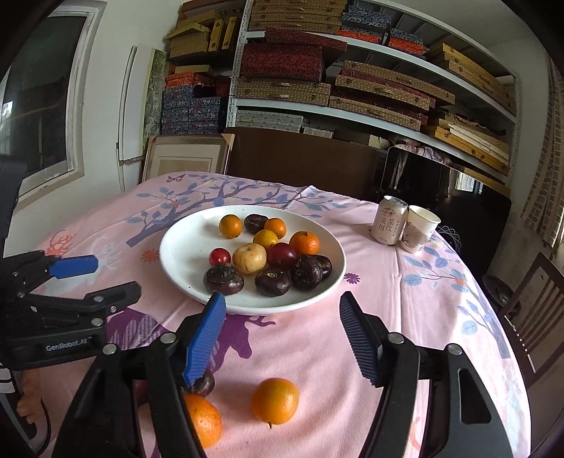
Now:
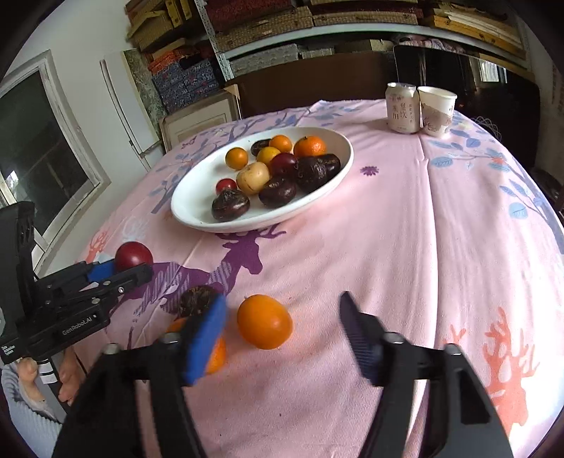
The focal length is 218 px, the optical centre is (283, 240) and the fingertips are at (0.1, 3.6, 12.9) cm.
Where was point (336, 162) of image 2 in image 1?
[329, 267]
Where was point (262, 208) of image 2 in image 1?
[254, 292]
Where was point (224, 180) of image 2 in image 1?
[220, 250]
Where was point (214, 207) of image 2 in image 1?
[210, 278]
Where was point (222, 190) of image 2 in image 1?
[219, 261]
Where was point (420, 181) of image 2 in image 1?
[393, 297]
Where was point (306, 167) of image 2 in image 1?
[306, 268]
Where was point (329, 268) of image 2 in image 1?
[314, 365]
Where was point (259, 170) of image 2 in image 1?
[259, 254]
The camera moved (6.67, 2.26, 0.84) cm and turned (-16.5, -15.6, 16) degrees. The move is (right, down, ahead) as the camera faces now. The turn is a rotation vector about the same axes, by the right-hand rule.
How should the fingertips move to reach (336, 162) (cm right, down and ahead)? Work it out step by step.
In image 1: (329, 267)
Lens distortion: small
Corrected for the turn = (329, 267) rotated by (16.5, 15.6, -16) degrees = (395, 179)
Shift in x = 395 - 336 = 59 px
Pixels from centre = 395 - 283 = 112 px
Depth = (focal length * move right - pixels from centre * move ahead) / shift = (218 * 6.67 - 112 * 0.84) / 59 = (1454.06 - 94.08) / 59 = 1359.98 / 59 = 23.1 cm
Right of the camera: about 6.0 cm
Down from the camera: about -8.8 cm
From the fingertips = (right, down, depth) - fingertips = (6.0, -8.8, 23.1) - (0.1, 3.6, 12.9) = (5.9, -12.4, 10.2) cm
Between the fingers? no
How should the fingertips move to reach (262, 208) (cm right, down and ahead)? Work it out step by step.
In image 1: (254, 292)
Lens distortion: small
Corrected for the turn = (254, 292) rotated by (16.5, 15.6, -16) degrees = (320, 226)
Shift in x = 320 - 262 = 58 px
Pixels from centre = 320 - 283 = 37 px
Depth = (focal length * move right - pixels from centre * move ahead) / shift = (218 * 6.67 - 37 * 0.84) / 58 = (1454.06 - 31.08) / 58 = 1422.98 / 58 = 24.5 cm
Right of the camera = (x - centre x) * depth / focal length = (262 - 283) * 24.5 / 218 = -2.4 cm
Down from the camera = (y - centre y) * depth / focal length = (208 - 240) * 24.5 / 218 = -3.6 cm
From the fingertips = (right, down, depth) - fingertips = (-2.4, -3.6, 24.5) - (0.1, 3.6, 12.9) = (-2.5, -7.2, 11.6) cm
Between the fingers? no
